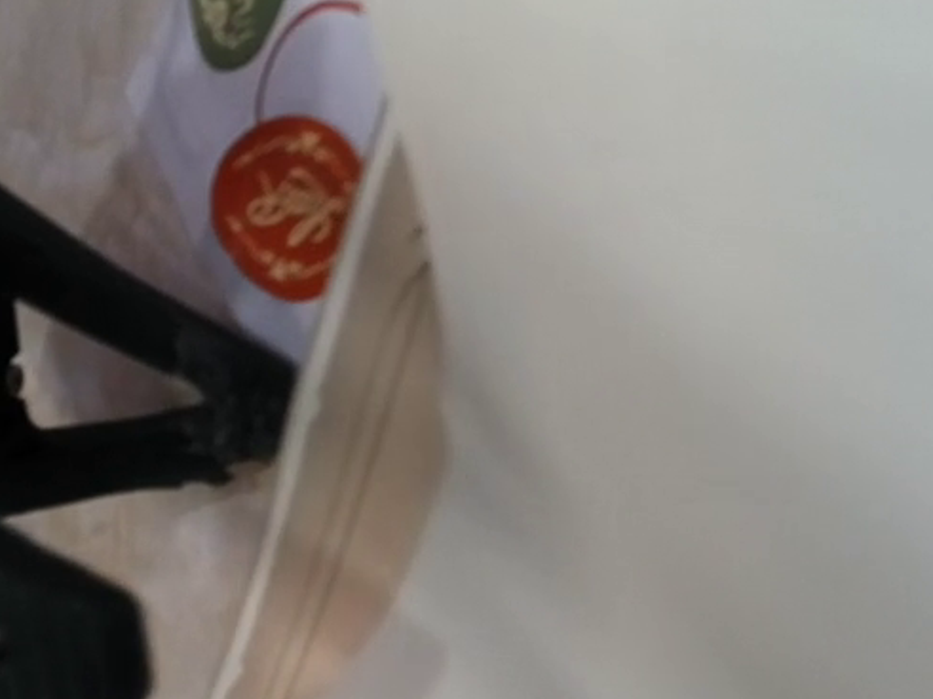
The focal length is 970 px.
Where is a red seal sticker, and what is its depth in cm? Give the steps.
Location: (287, 179)
Opposite edges: (255, 283), (305, 117)
Apparent size = √((305 - 255)² + (283 - 117)²) = 173 px
Real size ≈ 2.8 cm
Depth = focal length · real size / apparent size = 970 · 2.8 / 173 = 15.7 cm
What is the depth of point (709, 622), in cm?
9.9
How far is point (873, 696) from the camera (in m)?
0.082
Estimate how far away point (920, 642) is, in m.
0.079
